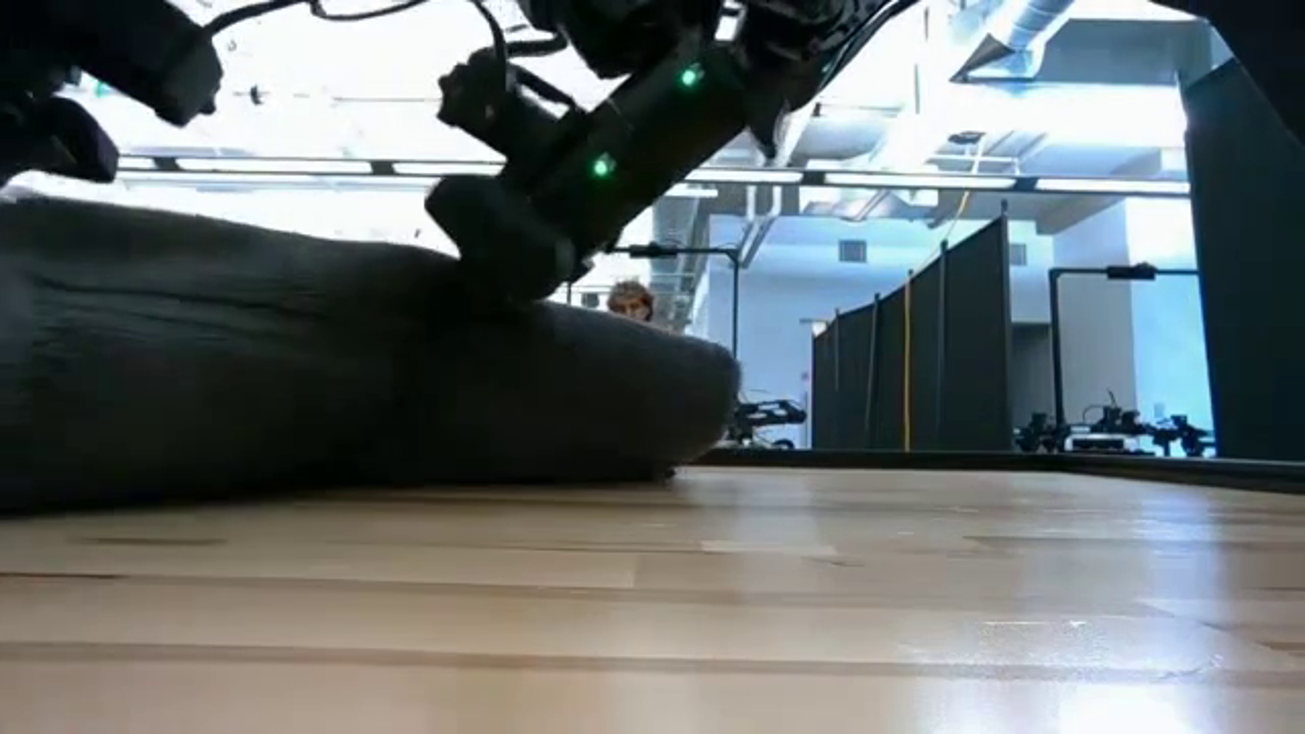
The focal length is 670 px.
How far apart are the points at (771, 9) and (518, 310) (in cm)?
18.3
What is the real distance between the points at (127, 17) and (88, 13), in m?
0.012
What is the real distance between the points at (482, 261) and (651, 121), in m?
0.109
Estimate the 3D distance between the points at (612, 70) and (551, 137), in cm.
6.4
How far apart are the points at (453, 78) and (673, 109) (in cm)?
10.1
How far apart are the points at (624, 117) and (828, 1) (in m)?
0.107
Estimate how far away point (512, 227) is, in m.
0.266
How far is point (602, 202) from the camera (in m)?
0.327
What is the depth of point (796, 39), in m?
0.315
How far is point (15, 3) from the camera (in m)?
0.236
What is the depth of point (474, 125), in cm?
32.2
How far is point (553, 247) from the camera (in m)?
0.283
